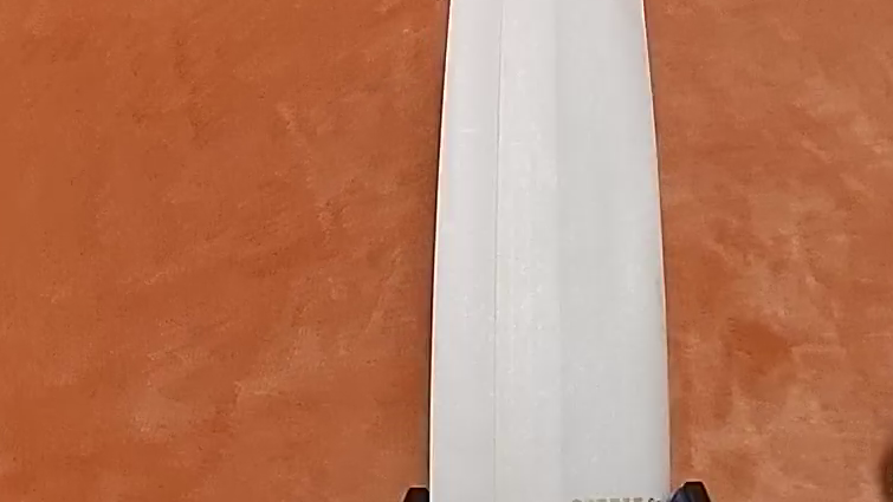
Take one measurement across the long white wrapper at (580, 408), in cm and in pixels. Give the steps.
True size: about 3.9 cm
Edge pixels: (431, 410), (666, 408)
Size in the image = sqrt((666 - 431)^2 + (410 - 408)^2) = 235 px
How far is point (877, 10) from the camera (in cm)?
26.3
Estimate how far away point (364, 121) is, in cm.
18.8
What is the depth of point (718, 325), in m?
0.19
